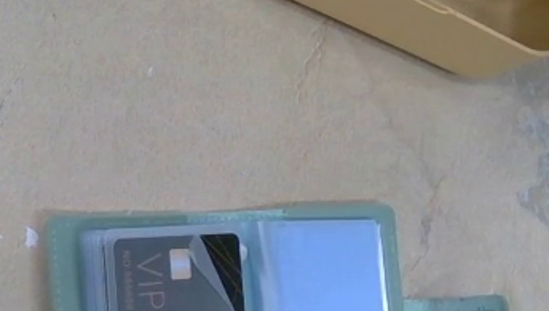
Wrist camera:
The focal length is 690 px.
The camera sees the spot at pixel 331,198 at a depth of 30.8cm.
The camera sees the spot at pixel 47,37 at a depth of 24.7cm.
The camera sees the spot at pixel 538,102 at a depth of 39.8cm.
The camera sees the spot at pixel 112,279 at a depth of 22.7cm.
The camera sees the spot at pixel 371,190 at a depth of 32.2cm.
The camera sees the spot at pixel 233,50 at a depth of 29.4cm.
